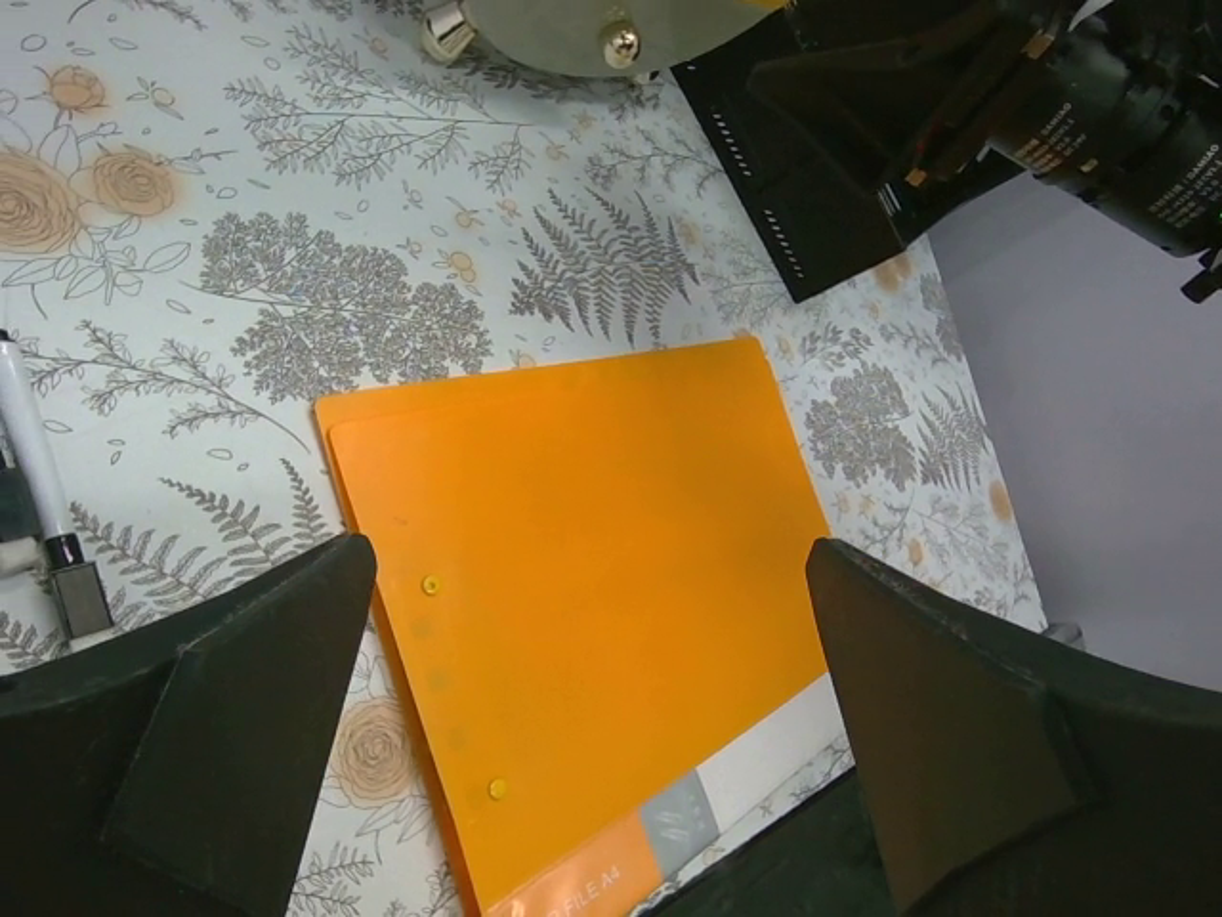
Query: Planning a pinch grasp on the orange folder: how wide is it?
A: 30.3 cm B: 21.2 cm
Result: B
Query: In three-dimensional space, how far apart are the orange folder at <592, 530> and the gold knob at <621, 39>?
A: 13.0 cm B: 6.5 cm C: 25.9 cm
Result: C
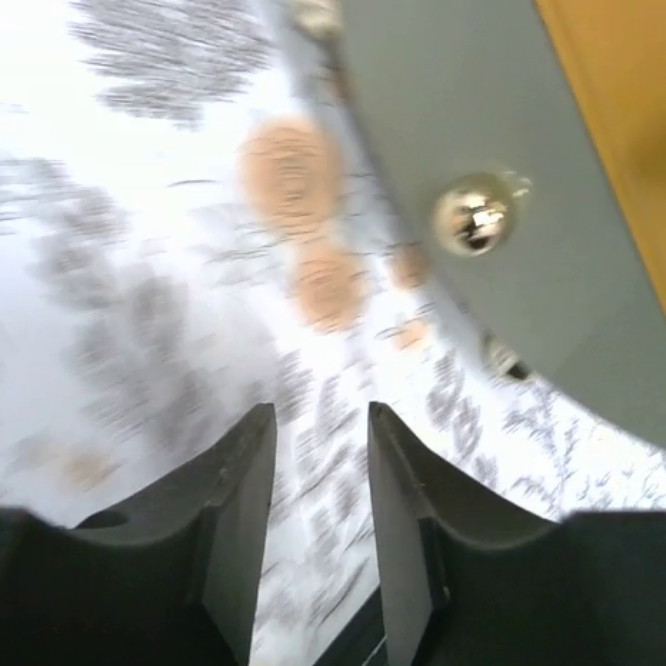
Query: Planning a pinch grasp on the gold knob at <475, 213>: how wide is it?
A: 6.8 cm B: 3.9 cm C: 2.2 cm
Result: C
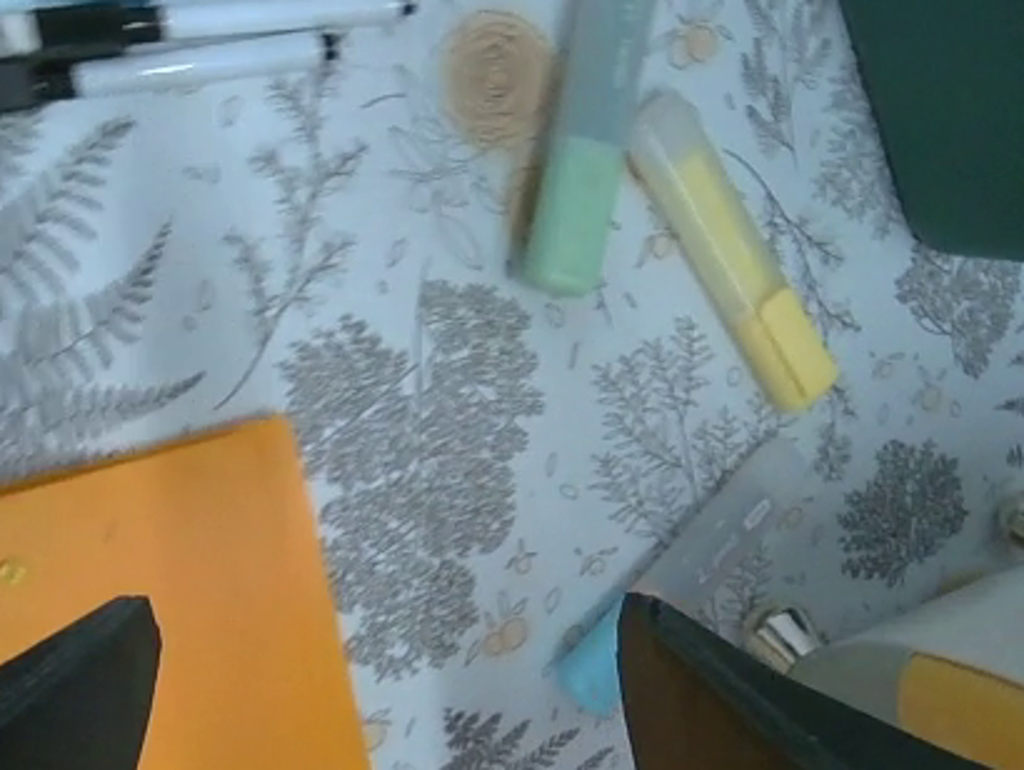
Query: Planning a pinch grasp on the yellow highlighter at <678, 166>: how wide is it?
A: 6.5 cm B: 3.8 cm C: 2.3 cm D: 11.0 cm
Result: C
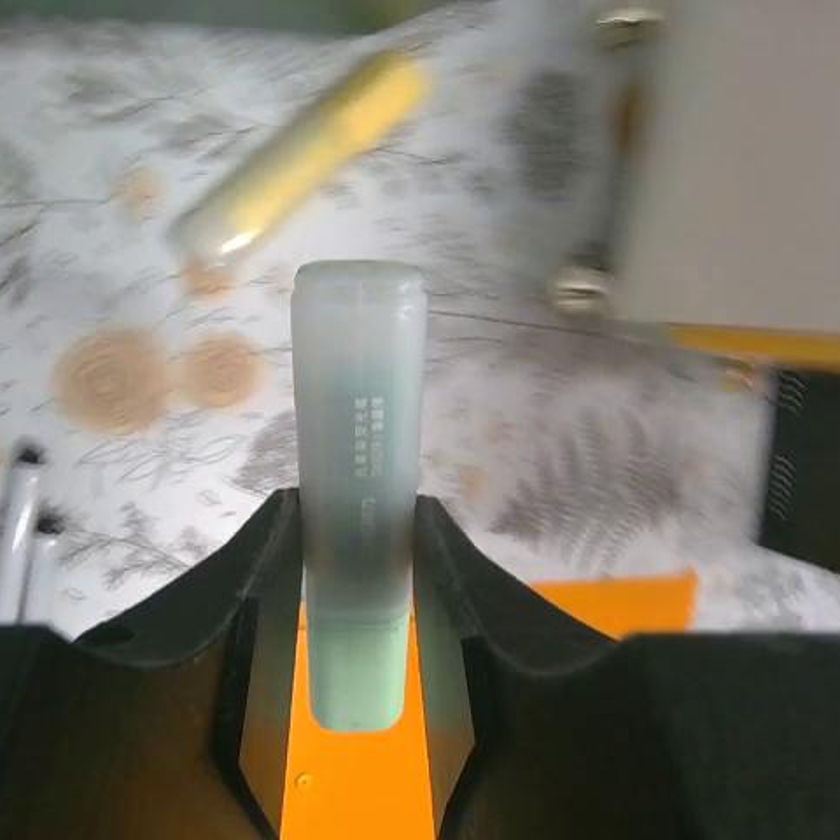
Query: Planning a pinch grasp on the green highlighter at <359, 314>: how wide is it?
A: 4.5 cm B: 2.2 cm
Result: B
